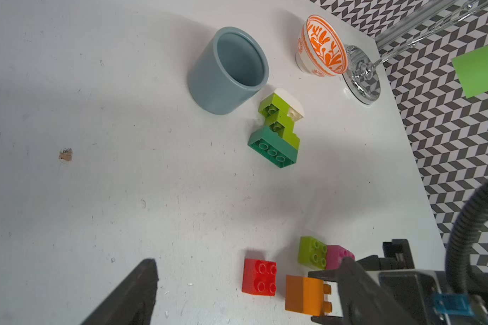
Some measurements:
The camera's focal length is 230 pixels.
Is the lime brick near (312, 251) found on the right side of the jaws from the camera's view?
Yes

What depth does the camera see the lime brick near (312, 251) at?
313 mm, roughly.

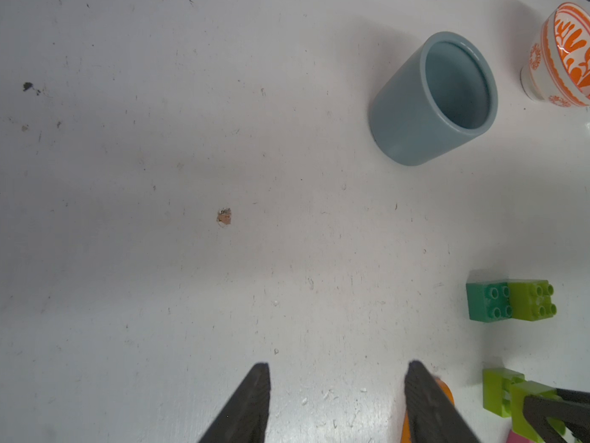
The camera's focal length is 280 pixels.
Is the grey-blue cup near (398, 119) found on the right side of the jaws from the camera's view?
Yes

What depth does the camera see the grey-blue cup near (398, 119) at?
225 mm, roughly.

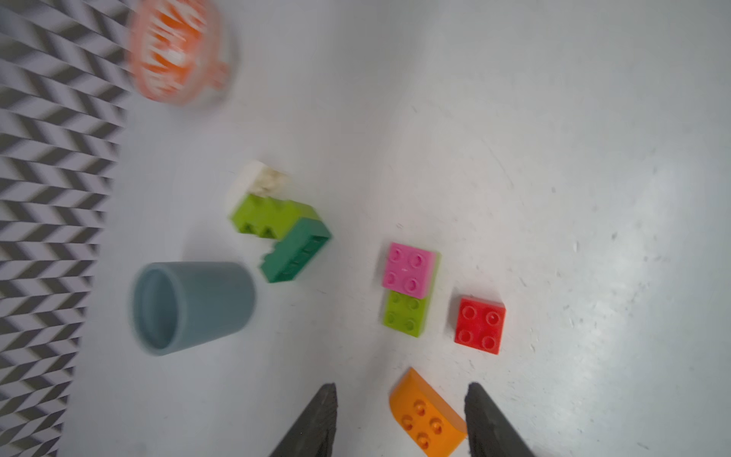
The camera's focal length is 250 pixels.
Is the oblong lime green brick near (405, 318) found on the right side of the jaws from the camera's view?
Yes

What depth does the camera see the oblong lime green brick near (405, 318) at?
195 mm, roughly.

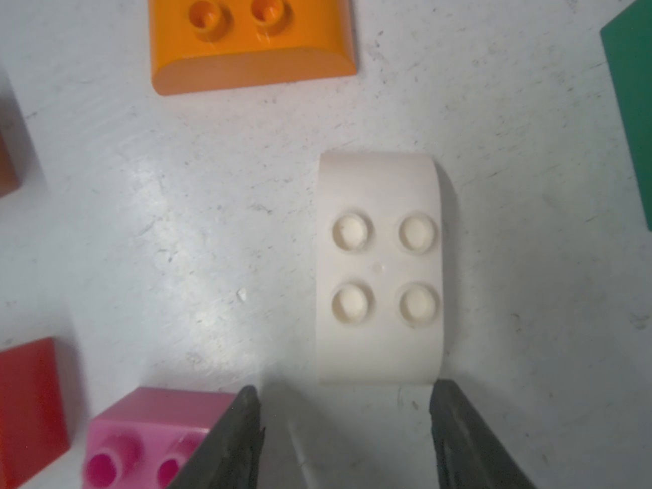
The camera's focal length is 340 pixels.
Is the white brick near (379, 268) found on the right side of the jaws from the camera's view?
Yes

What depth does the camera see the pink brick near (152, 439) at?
82 mm, roughly.

